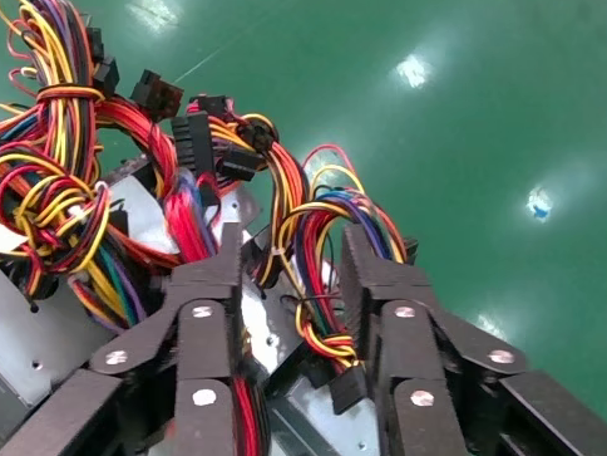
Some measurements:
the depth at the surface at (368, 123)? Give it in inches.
72.2in.

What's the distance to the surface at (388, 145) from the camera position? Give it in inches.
72.0in.

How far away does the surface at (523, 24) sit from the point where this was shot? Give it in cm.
249.7cm.

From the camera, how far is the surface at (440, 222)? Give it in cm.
178.7cm.

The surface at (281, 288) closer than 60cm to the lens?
Yes.

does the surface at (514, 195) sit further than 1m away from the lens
Yes.

